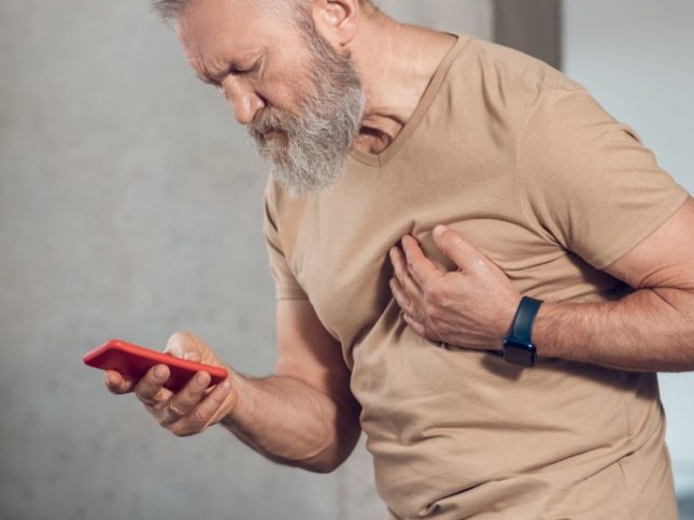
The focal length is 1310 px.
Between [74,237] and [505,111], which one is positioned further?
[74,237]

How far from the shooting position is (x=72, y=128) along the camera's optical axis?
9.54 ft

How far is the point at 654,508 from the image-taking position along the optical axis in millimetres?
1632

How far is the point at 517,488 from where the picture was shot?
1597mm

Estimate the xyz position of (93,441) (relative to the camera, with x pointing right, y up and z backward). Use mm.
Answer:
(-553, -395, -2871)

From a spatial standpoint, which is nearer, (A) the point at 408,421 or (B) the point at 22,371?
(A) the point at 408,421

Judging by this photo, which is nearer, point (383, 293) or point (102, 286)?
point (383, 293)

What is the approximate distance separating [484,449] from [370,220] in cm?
34

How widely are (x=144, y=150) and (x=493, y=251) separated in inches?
54.8

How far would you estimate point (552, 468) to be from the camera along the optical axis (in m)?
1.60

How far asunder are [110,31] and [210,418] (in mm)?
1389

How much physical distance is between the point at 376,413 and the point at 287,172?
0.34 meters

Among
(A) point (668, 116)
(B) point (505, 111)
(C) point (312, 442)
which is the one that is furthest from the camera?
(A) point (668, 116)

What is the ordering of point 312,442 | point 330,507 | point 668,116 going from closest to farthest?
point 312,442 → point 330,507 → point 668,116

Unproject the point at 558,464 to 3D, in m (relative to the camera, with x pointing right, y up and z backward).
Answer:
(0.26, -0.25, -1.60)

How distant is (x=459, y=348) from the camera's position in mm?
1657

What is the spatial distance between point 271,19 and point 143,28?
4.21ft

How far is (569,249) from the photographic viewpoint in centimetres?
161

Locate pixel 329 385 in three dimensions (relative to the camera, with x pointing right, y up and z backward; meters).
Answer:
(-0.03, -0.19, -2.01)

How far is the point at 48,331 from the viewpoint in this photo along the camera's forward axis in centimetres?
290

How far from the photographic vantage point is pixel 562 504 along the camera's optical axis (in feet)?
5.18

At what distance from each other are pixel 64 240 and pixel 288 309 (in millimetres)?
1049

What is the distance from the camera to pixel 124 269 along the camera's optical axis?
286 cm
